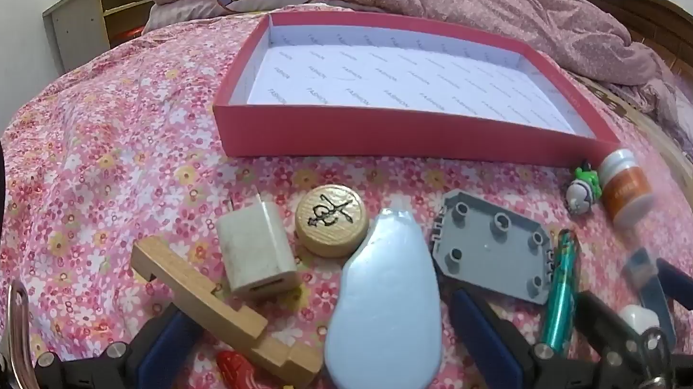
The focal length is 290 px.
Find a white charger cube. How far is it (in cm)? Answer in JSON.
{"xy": [257, 256], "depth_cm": 9.5}
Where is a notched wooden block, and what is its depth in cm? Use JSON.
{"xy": [216, 303], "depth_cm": 8.5}
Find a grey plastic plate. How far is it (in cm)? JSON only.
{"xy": [496, 246], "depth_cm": 12.0}
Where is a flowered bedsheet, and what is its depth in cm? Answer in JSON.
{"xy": [102, 165], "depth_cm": 13.7}
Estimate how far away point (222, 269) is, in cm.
11.5
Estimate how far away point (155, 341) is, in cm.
7.0
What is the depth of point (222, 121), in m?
0.129
